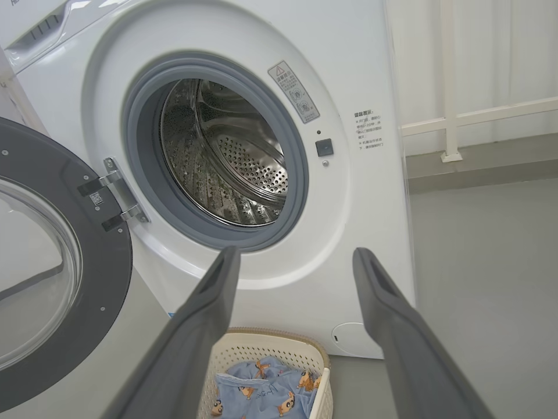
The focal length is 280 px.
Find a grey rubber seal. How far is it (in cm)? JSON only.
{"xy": [181, 66], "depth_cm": 37.6}
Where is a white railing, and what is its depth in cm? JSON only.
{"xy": [455, 120], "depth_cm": 96.2}
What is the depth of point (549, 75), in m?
0.850
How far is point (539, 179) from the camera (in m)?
0.929
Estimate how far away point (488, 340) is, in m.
0.532
